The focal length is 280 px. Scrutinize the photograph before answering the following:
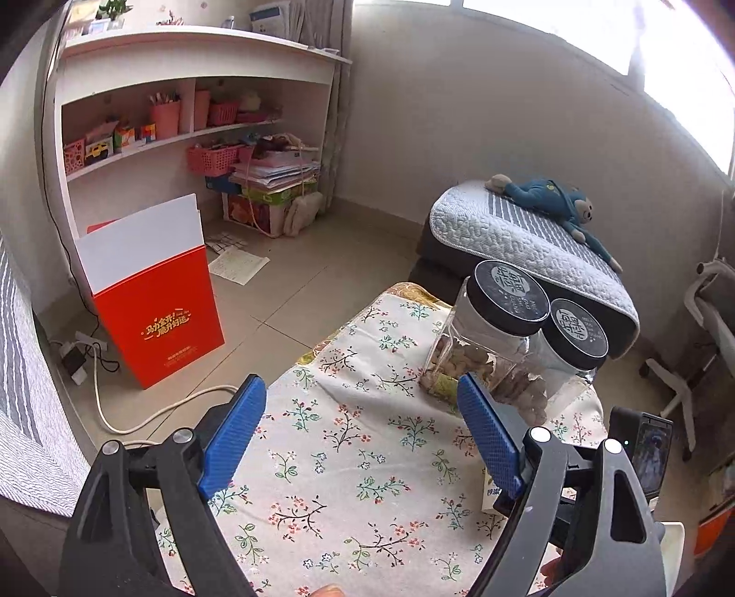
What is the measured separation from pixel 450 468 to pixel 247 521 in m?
0.219

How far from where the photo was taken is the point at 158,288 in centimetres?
43.3

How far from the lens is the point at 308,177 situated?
3.342 feet

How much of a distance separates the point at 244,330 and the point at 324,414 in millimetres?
492

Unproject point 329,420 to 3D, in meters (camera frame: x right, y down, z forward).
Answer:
(-0.036, 0.128, 0.295)

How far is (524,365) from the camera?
26.7cm

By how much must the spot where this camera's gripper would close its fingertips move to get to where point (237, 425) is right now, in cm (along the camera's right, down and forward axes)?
(-4.3, 0.7, -4.6)

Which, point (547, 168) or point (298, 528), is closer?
point (298, 528)

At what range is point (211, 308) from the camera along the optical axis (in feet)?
1.874

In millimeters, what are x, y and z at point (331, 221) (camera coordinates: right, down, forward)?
(-138, -376, 1249)

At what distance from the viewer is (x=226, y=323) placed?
70.9cm

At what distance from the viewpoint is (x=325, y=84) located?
84.6 centimetres

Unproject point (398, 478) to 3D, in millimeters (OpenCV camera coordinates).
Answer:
(38, 180, 253)

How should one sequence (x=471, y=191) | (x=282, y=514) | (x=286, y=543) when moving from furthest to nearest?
(x=471, y=191), (x=282, y=514), (x=286, y=543)

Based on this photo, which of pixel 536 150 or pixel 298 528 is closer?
pixel 298 528

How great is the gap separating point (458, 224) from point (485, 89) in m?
0.719

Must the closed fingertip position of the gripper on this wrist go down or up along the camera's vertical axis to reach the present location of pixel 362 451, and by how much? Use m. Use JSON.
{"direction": "down", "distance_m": 0.121}

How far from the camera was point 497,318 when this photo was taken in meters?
0.235

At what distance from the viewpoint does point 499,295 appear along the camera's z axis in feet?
0.795

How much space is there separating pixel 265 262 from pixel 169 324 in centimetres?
49.4

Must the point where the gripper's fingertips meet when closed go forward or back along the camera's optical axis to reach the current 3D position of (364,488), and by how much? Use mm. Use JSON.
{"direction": "forward", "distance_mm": 110}

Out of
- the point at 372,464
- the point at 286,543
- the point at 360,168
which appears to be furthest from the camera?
the point at 360,168

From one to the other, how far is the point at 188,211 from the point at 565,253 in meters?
0.752

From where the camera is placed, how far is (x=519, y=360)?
26.3 centimetres

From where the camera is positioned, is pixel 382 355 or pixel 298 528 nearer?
pixel 298 528

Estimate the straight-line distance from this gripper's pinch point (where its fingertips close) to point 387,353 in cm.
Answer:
25.3

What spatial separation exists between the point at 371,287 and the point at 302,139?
2.320ft
